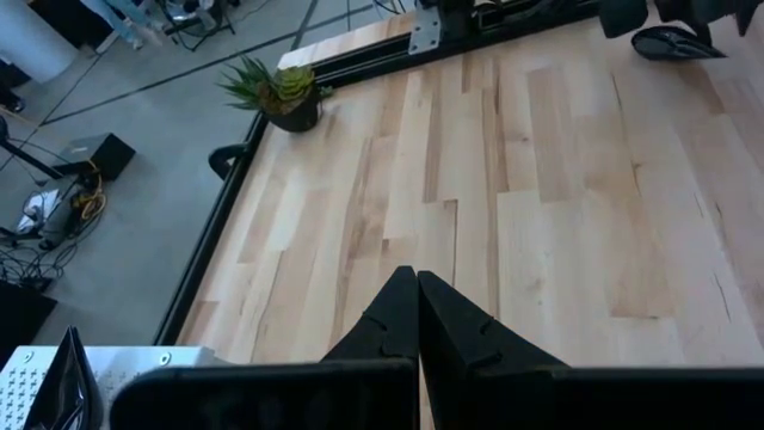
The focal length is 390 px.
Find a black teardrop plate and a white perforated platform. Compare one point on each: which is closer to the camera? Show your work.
Black teardrop plate: at (664, 42), depth ≈ 42.8 cm
White perforated platform: at (121, 363), depth ≈ 28.5 cm
Compare the depths: 28.5 < 42.8
Closer to the camera: white perforated platform
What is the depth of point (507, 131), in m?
0.467
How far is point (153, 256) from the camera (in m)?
2.144
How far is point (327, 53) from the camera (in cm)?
75.4
